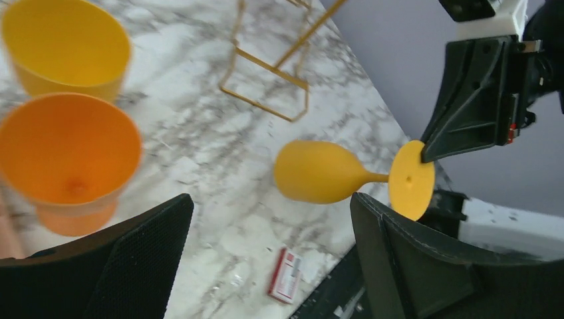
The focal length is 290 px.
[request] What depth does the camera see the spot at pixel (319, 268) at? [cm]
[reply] 46.7 cm
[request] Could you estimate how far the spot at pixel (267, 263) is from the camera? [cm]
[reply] 42.1 cm
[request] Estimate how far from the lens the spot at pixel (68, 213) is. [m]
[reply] 0.197 m
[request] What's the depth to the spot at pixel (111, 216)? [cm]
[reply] 33.4 cm
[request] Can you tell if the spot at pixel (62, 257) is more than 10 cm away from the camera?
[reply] no
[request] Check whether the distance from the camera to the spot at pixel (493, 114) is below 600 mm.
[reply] yes
